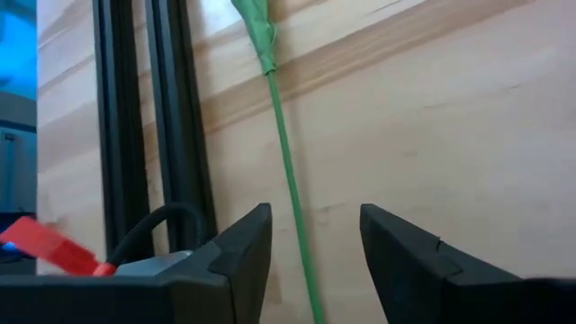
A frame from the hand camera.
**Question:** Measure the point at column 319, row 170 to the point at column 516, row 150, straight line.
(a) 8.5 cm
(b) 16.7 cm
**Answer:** a

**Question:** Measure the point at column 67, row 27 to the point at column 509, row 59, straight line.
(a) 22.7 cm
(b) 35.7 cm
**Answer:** b

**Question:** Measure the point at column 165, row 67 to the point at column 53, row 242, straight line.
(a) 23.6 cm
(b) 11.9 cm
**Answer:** b

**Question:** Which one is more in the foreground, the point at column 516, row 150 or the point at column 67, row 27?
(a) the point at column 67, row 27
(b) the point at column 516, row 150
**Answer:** b

